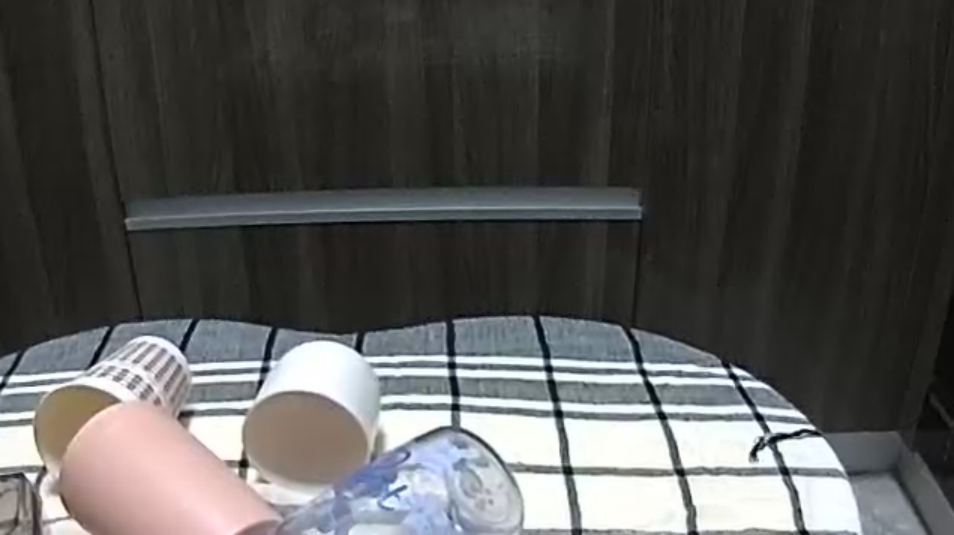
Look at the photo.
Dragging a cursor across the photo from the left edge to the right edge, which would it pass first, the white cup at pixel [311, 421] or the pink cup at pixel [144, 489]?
the pink cup
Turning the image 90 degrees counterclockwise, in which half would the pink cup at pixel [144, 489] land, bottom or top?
bottom
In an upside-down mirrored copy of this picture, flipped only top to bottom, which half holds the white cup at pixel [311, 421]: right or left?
left
